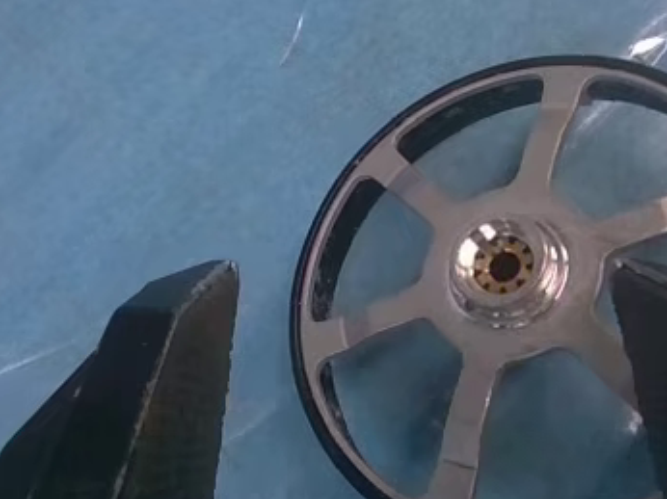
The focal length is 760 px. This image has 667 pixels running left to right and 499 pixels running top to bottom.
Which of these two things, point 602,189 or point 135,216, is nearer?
point 602,189

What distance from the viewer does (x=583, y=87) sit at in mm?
126

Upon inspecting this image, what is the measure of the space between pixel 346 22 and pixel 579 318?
9.1 centimetres

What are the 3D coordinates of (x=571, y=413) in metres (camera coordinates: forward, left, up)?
(0.135, -0.042, -0.029)

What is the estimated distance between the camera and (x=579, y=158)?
5.88 inches

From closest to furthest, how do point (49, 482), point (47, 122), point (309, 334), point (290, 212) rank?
point (49, 482) → point (309, 334) → point (290, 212) → point (47, 122)

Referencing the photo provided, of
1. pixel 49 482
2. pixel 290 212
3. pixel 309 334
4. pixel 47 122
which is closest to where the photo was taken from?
pixel 49 482

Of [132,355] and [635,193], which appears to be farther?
[635,193]

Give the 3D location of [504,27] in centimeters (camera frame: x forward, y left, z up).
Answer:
(16.2, -3.7, 4.8)

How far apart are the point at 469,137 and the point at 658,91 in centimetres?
4.4

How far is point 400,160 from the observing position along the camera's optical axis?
0.14 m

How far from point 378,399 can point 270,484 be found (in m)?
0.03

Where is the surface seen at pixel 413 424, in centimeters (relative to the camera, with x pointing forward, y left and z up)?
(14.4, -1.5, -3.3)

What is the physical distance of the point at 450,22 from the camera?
0.545 feet

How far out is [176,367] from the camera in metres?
0.08

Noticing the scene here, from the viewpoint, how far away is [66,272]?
175mm

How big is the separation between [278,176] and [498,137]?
0.157 ft

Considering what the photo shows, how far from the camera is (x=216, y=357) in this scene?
3.81 inches

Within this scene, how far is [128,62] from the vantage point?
18.7cm

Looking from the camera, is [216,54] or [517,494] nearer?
[517,494]

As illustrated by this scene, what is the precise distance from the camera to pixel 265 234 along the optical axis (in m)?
0.16

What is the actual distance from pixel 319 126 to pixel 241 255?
0.109ft

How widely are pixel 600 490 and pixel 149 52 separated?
0.14 m
